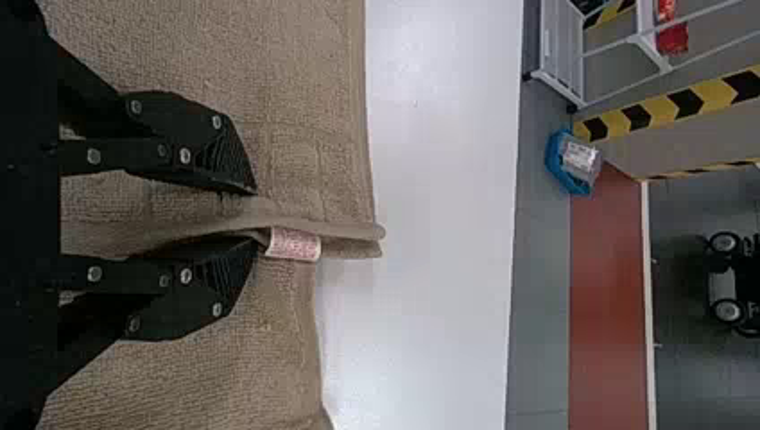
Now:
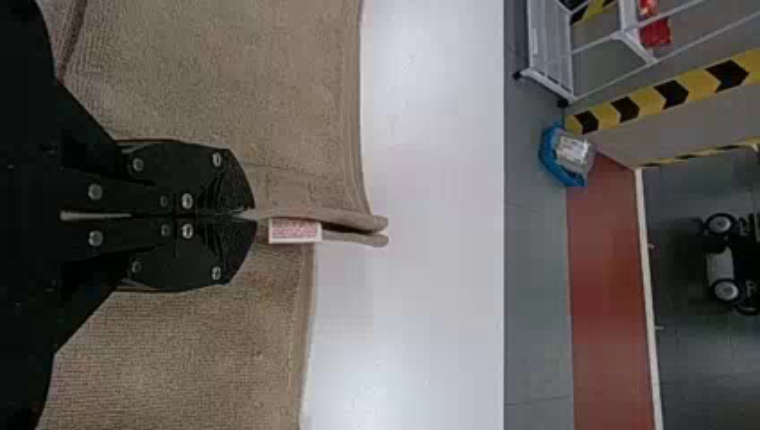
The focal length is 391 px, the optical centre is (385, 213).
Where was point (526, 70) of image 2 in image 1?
[536, 72]
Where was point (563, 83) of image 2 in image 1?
[573, 87]
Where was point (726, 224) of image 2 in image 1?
[731, 243]
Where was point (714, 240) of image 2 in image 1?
[717, 259]
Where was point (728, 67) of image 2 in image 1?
[746, 77]
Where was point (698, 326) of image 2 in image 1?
[697, 346]
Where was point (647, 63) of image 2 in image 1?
[662, 71]
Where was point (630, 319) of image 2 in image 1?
[629, 335]
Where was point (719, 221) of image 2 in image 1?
[723, 239]
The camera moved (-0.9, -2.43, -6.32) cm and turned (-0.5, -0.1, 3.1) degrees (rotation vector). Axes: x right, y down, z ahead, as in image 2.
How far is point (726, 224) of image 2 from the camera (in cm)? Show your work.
Match in image 1: (731, 243)
Lens distortion: small
Corrected for the turn = (731, 243) rotated by (0.5, 0.1, -3.1) degrees = (733, 221)
Parallax in x = 733 - 726 = 7 px, too small to triangulate
Estimated depth ≈ 308.7 cm
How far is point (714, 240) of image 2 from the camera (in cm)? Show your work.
Match in image 1: (717, 259)
Lens distortion: small
Corrected for the turn = (717, 259) rotated by (0.5, 0.1, -3.1) degrees = (720, 238)
Parallax in x = 720 - 714 = 6 px, too small to triangulate
Estimated depth ≈ 336.5 cm
